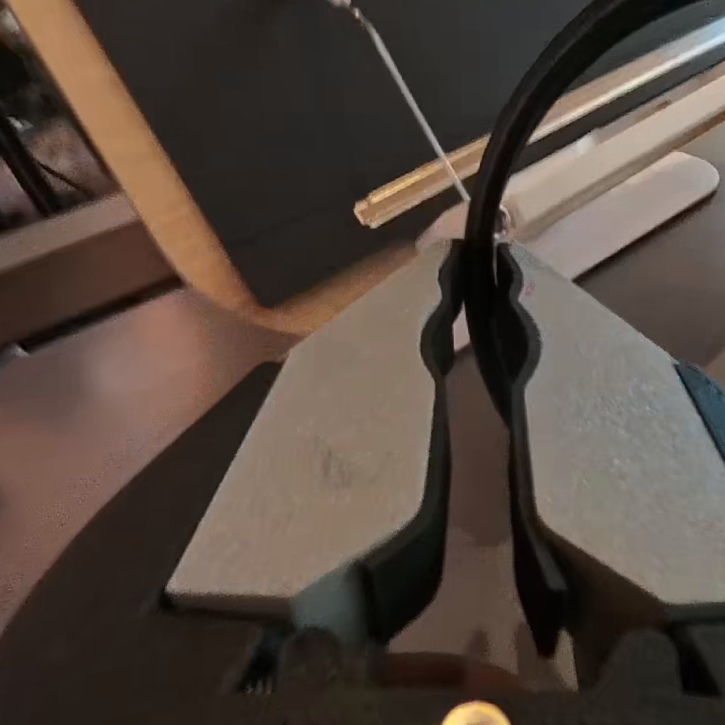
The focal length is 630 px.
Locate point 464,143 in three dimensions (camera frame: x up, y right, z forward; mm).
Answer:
(68, 33, 188)

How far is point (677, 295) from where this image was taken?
0.26 meters

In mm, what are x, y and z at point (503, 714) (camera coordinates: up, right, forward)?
(-28, 12, 54)

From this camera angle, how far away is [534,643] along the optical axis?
0.590 feet

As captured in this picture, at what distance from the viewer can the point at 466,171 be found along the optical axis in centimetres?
18.4

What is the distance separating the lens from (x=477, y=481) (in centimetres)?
22.4

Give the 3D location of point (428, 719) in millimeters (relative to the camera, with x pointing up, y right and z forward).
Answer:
(-28, 6, 54)

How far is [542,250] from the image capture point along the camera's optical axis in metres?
0.31

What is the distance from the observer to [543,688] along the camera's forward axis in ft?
0.57

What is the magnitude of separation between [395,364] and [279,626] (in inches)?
1.59

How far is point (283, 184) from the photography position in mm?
175

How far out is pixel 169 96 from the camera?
16.7 centimetres

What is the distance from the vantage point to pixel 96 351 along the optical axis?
1.168ft
